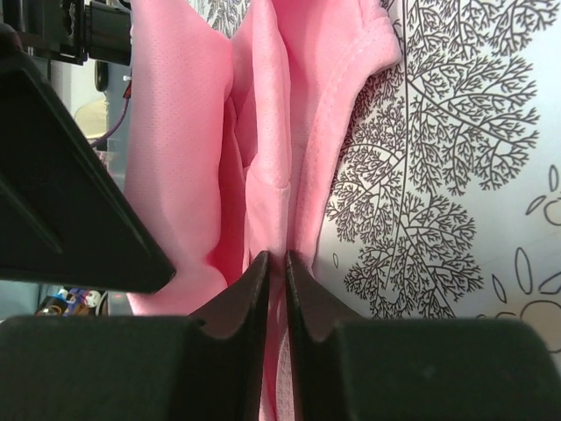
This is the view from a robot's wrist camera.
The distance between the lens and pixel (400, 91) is 105 mm.
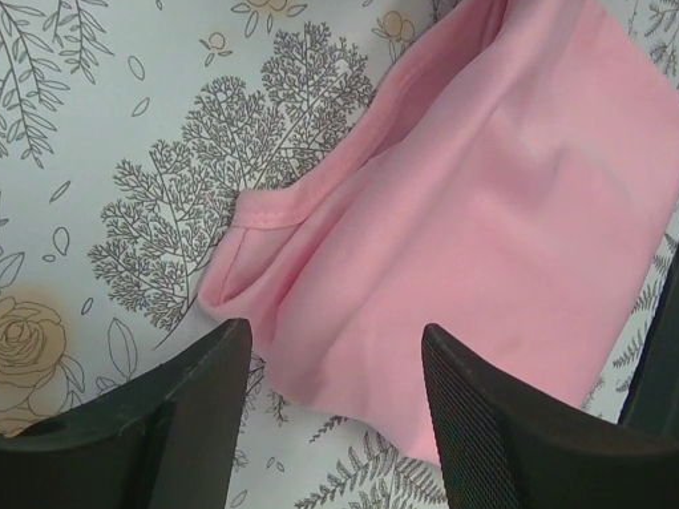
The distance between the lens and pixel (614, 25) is 267 mm.
